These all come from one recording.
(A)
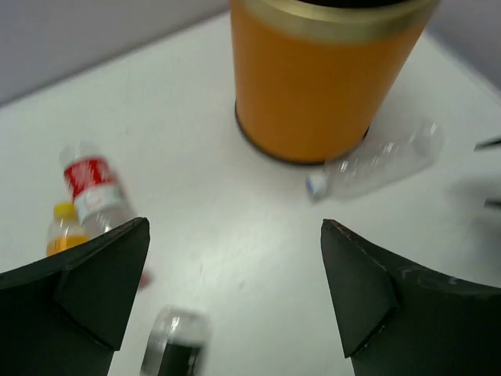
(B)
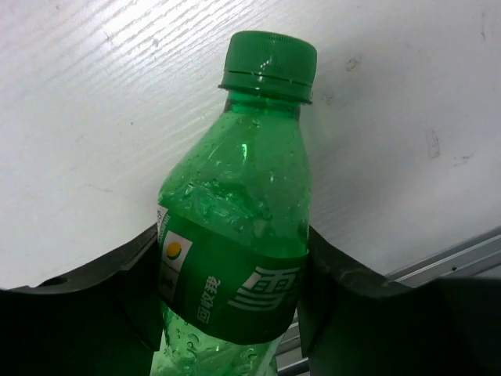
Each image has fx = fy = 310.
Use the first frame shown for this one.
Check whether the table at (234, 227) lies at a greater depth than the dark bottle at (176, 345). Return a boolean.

true

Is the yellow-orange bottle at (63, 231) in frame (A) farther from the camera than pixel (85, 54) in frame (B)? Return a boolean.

true

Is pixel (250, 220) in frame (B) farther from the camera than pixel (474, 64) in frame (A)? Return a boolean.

false

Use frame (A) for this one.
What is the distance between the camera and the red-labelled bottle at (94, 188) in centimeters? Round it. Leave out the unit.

42

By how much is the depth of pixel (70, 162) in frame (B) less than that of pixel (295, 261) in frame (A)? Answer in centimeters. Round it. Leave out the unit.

30

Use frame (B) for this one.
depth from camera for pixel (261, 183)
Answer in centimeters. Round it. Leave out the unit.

9

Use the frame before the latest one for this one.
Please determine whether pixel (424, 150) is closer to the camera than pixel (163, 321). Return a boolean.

false

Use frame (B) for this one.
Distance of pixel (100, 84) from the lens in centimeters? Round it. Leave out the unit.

13

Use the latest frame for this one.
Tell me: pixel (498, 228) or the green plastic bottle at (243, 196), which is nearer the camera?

green plastic bottle at (243, 196)

